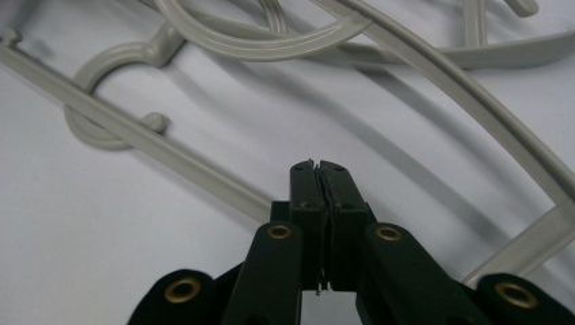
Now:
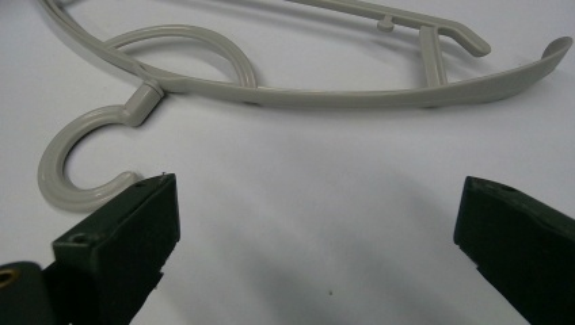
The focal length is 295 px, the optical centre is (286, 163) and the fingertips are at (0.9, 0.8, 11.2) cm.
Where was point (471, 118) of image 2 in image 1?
[504, 83]
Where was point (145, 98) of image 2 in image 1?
[169, 37]
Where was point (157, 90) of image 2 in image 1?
[180, 30]
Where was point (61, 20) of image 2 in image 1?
out of view
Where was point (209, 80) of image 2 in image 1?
[233, 21]
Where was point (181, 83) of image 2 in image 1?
[207, 23]
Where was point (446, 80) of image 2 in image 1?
[486, 41]
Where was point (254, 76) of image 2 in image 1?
[284, 21]
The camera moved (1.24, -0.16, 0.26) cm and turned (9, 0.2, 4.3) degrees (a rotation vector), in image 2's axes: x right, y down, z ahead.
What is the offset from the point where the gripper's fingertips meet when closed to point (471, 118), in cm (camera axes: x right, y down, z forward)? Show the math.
Match in image 1: (504, 83)
Lens distortion: small
Without the rotation = (504, 83) rotated by (-9, -0.2, -4.3) degrees = (491, 116)
Shift in x = 491 - 471 = 20 px
Pixels from centre = 491 - 286 = 205 px
Depth = (focal length * move right - pixels from centre * move ahead) / shift = (295 * 1.24 - 205 * 0.26) / 20 = (365.8 - 53.3) / 20 = 312.5 / 20 = 15.6 cm
Right of the camera = (x - centre x) * depth / focal length = (471 - 286) * 15.6 / 295 = 9.8 cm
Down from the camera = (y - centre y) * depth / focal length = (118 - 163) * 15.6 / 295 = -2.4 cm
Offset = (right, down, depth) - fingertips = (9.8, -2.4, 15.6) - (0.9, 0.8, 11.2) = (8.9, -3.2, 4.4) cm
Between the fingers? no
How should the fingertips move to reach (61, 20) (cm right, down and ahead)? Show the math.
Match in image 1: out of view, so can't triangulate
Estimated depth: about 22.5 cm
Right of the camera: about -17.3 cm
Down from the camera: about -11.0 cm
Offset = (right, down, depth) - fingertips = (-17.3, -11.0, 22.5) - (0.9, 0.8, 11.2) = (-18.2, -11.8, 11.3) cm
Between the fingers? no
